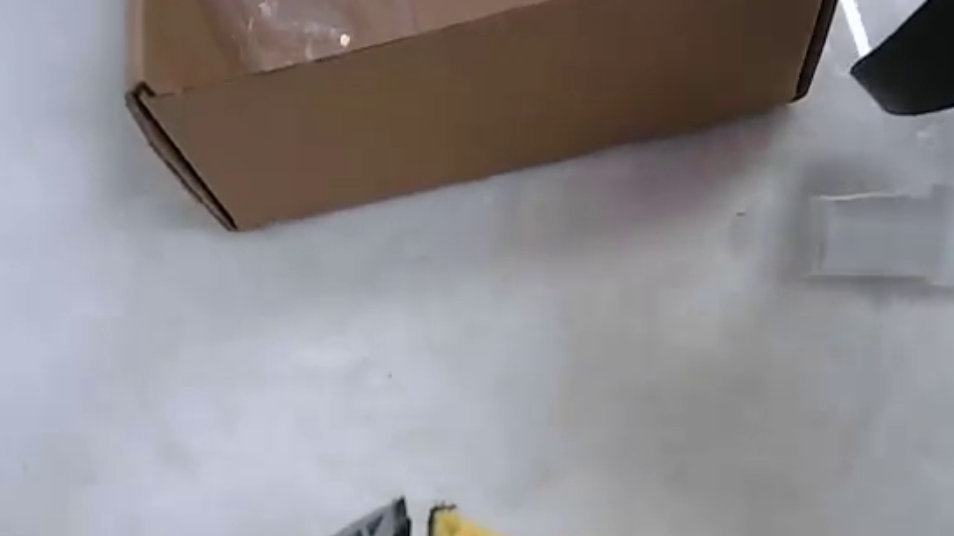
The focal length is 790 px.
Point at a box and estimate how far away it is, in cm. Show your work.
Location: (480, 109)
Opposite edges: (127, 90), (807, 90)
Size in the image = 807 - 127 = 680 px
Physical size ≈ 16.4 cm
Depth = focal length * physical size / size in the image = 790 * 16.4 / 680 = 19.1 cm
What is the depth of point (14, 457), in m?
0.201
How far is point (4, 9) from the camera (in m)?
0.274
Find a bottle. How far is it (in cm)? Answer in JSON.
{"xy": [881, 232], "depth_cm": 17.7}
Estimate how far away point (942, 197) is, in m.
0.169
